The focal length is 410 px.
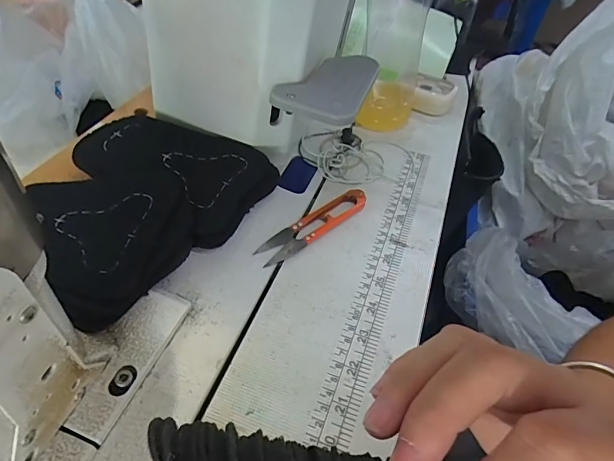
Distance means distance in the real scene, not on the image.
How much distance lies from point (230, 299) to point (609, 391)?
0.24 m

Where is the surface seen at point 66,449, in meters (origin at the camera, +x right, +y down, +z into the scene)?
(-0.128, 0.116, 0.218)

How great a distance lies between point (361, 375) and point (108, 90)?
15.29 inches

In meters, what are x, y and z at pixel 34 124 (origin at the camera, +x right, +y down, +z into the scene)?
(-0.272, -0.105, 0.409)

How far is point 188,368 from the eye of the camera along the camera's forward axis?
0.870 feet

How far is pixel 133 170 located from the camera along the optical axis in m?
0.33

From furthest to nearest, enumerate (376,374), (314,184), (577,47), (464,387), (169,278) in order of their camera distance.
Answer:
(577,47)
(314,184)
(169,278)
(376,374)
(464,387)

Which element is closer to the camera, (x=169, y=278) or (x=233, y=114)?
(x=169, y=278)

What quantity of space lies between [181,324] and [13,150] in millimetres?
277

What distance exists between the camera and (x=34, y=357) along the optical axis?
0.18 metres

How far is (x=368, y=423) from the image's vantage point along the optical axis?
5.31 inches

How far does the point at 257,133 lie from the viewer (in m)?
0.37

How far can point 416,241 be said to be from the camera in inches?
14.13

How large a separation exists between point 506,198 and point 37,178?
0.61 meters

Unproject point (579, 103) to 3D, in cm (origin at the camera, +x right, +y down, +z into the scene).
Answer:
(36.7, -17.2, 55.3)

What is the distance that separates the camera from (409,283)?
0.33 m

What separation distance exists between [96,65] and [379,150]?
0.31 metres

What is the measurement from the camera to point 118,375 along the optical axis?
0.24 metres

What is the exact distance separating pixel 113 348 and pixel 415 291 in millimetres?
218

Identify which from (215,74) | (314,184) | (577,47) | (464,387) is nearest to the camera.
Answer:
(464,387)

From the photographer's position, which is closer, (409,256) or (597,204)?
(409,256)

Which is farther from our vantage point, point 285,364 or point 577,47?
point 577,47

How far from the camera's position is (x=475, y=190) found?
517 mm
